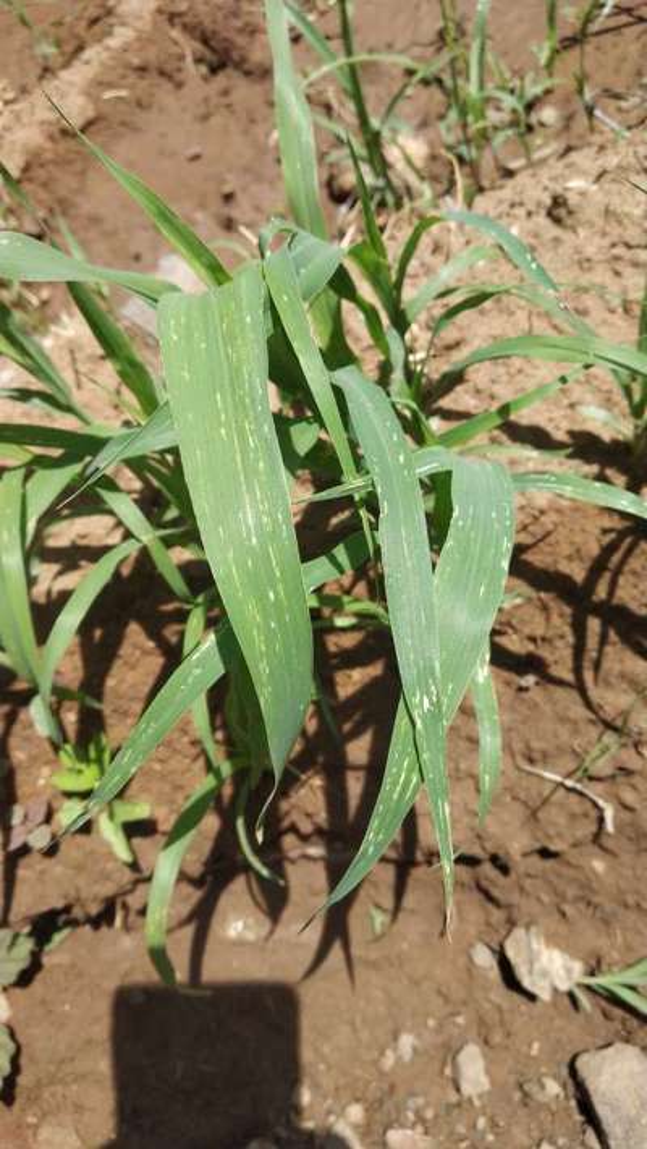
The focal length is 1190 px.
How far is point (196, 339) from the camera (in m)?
0.442
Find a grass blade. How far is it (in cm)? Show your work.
Location: (405, 588)
Edges: (351, 369), (448, 913)
Size in the image = √((448 - 351)² + (913 - 369)²) = 553 px
Physical size ≈ 20.0 cm
Depth = focal length · physical size / size in the image = 1190 · 20.0 / 553 = 43.0 cm
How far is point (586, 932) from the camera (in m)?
0.581
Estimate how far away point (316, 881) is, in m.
0.608
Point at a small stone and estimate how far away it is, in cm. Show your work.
Location: (541, 963)
Edges: (507, 937), (570, 989)
Size in the image = √((570 - 507)² + (989 - 937)²) = 82 px
Physical size ≈ 4.0 cm
Depth = focal length · physical size / size in the image = 1190 · 4.0 / 82 = 58.0 cm
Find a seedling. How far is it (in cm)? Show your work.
Location: (86, 784)
Edges: (67, 745), (133, 863)
Size in the image = √((133 - 67)² + (863 - 745)²) = 135 px
Physical size ≈ 6.9 cm
Depth = focal length · physical size / size in the image = 1190 · 6.9 / 135 = 60.8 cm
